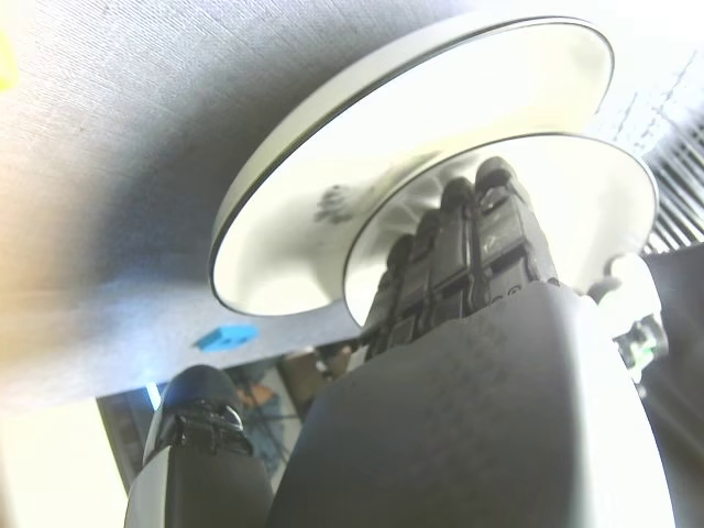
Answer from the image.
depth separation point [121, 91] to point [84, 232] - 3 cm
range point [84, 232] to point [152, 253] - 3 cm
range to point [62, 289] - 13 cm
